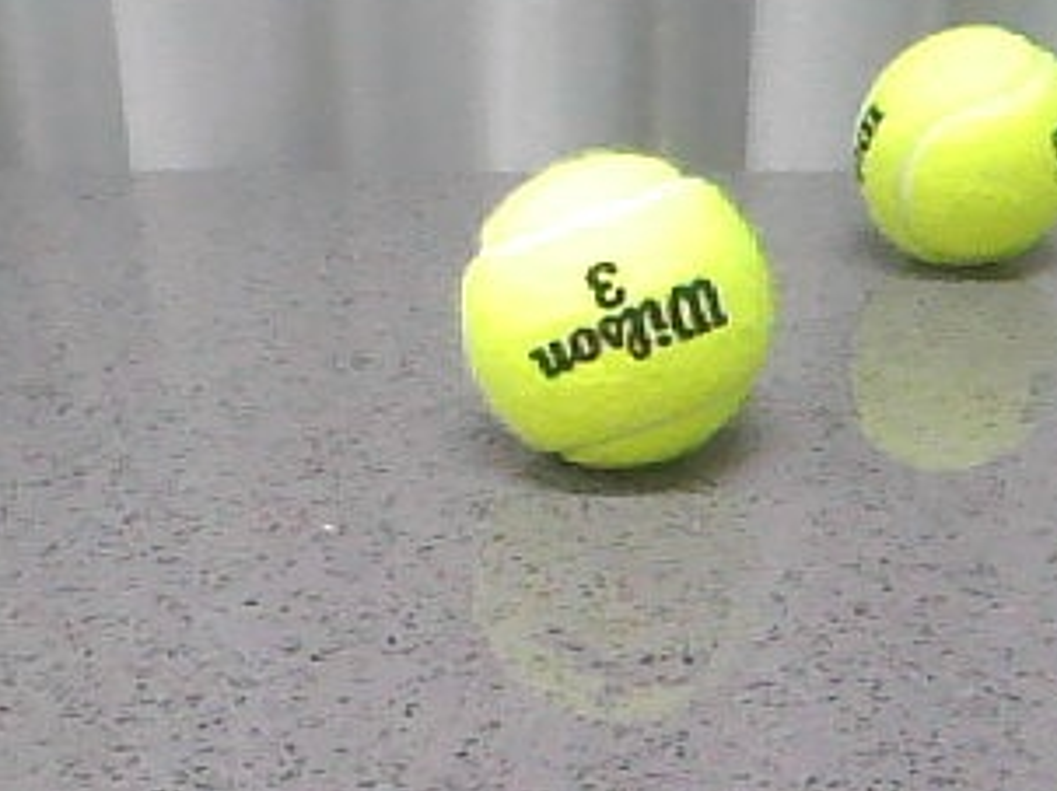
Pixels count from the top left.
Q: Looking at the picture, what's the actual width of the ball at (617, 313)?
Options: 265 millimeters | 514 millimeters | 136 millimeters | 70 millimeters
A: 70 millimeters
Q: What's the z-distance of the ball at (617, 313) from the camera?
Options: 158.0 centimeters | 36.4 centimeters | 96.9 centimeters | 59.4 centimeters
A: 36.4 centimeters
